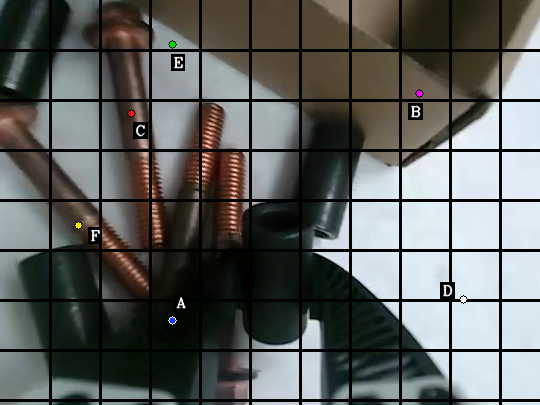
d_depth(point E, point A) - 0.049 meters
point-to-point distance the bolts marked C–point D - 0.123 meters
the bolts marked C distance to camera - 0.135 meters
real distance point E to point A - 0.094 meters
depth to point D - 0.147 meters
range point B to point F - 0.100 meters
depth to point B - 0.108 meters
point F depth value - 0.128 meters
